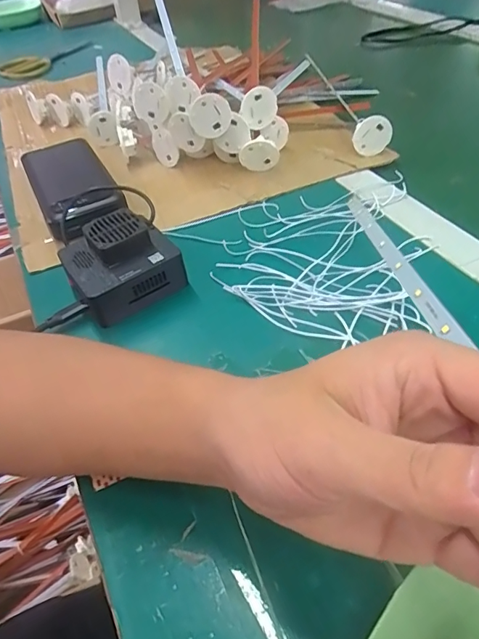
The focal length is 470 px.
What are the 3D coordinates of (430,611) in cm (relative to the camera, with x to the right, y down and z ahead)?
(8.0, 12.2, 19.5)

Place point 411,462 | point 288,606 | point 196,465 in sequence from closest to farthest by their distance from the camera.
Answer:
point 411,462 < point 196,465 < point 288,606

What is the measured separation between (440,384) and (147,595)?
0.170m

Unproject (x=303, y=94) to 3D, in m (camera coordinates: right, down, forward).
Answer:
(0.082, -0.289, 0.603)

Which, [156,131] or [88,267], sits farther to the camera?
[156,131]

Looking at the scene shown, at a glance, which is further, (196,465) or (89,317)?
(89,317)

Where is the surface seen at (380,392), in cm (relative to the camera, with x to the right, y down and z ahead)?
(4.3, 2.2, 14.4)

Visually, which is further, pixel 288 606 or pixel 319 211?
pixel 319 211

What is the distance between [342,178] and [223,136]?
0.417 ft

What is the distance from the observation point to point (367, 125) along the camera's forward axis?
470 millimetres

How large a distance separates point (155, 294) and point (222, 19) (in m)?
1.127

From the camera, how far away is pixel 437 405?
5.44 inches

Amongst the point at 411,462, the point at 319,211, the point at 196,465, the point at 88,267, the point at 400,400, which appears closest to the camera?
the point at 411,462

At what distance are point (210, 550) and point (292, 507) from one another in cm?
10.4

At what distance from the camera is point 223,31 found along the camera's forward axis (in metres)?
1.188

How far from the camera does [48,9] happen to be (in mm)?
1127

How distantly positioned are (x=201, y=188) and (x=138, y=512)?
1.065 ft

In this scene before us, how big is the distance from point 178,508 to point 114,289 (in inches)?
6.14

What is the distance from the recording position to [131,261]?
344 millimetres

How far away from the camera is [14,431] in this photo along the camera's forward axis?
23.4 centimetres

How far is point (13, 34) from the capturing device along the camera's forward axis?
1065 mm

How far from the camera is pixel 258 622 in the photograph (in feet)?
0.678

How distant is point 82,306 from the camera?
1.129 feet
